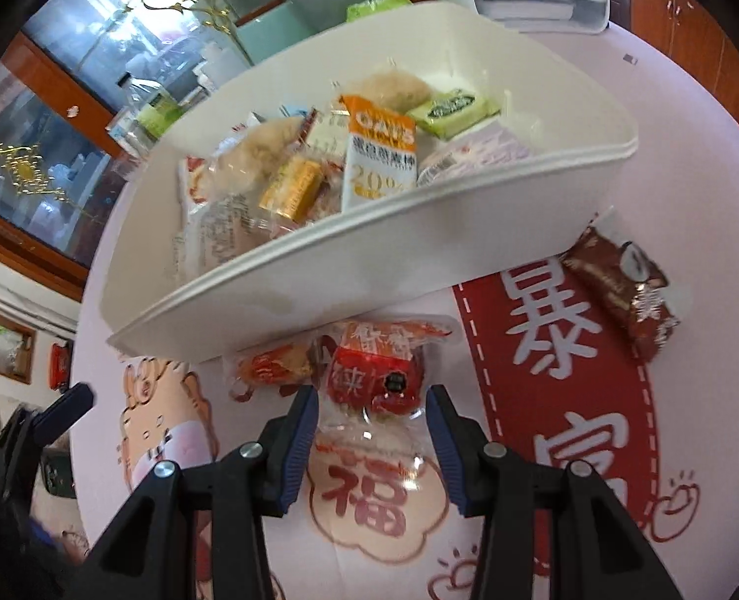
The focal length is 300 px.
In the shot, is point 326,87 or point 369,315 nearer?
point 369,315

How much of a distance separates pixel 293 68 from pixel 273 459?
300 millimetres

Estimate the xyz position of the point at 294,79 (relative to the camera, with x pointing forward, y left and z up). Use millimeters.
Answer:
(224, 71, 211)

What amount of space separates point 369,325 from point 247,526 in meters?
0.104

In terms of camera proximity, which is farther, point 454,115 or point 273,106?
point 273,106

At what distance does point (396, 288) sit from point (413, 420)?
67 mm

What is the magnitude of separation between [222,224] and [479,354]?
179 millimetres

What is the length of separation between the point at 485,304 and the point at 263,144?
0.627ft

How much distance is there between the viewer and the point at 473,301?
0.508 ft

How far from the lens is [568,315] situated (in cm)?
13.4

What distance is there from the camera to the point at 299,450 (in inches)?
3.34

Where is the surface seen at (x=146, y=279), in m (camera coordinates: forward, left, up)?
(0.191, 0.177, 0.018)

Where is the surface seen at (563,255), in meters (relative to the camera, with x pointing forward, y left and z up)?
(0.144, -0.109, 0.026)

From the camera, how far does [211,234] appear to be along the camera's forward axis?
7.16 inches

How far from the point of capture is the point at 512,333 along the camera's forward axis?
0.142 metres

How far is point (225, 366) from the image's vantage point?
0.643ft

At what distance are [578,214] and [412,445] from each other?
13.7 cm

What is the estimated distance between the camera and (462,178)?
8.1 cm

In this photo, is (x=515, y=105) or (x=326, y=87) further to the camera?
(x=326, y=87)

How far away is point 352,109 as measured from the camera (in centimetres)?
14.8

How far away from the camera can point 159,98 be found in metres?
0.329

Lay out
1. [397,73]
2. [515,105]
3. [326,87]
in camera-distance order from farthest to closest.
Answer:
[326,87] → [397,73] → [515,105]

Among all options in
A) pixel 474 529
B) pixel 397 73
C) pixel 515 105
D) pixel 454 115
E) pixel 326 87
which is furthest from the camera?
pixel 326 87
